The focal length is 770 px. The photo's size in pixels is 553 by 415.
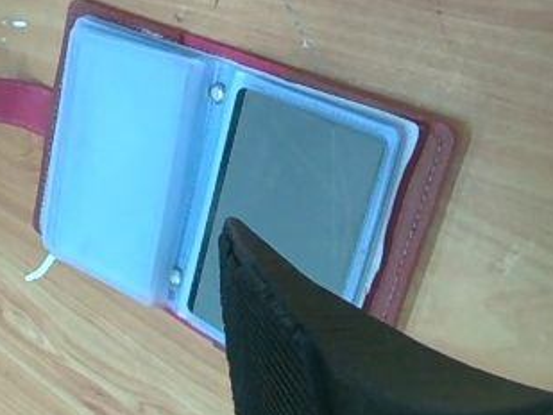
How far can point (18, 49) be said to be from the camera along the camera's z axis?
1.045ft

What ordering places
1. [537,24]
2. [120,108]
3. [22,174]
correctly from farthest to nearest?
[22,174] → [120,108] → [537,24]

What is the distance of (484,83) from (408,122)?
2.2 cm

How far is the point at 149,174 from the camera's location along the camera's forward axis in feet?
0.907

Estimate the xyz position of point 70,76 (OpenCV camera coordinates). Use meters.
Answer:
(-0.079, -0.051, 0.287)

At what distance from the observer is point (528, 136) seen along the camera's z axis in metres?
0.221

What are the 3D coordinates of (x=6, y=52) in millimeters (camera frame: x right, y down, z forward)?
(-120, -69, 324)

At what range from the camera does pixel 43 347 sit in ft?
1.128

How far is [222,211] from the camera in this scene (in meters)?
0.265

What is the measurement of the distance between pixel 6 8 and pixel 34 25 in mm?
20

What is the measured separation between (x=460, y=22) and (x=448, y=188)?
0.047 meters

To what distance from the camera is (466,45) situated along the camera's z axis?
22.4 cm

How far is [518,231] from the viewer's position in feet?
0.747

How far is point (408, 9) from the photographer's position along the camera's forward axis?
0.230m

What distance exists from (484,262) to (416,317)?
0.028 m

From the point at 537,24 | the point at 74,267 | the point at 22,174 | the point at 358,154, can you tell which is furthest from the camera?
the point at 22,174

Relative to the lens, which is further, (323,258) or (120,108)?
(120,108)

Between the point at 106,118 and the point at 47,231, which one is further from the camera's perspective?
the point at 47,231

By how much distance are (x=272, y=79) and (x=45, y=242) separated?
0.408ft

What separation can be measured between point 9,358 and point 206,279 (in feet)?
0.464

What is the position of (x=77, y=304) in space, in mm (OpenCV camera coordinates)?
(-86, 42, 327)

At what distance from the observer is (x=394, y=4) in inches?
9.14

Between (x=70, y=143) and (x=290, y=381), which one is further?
(x=70, y=143)
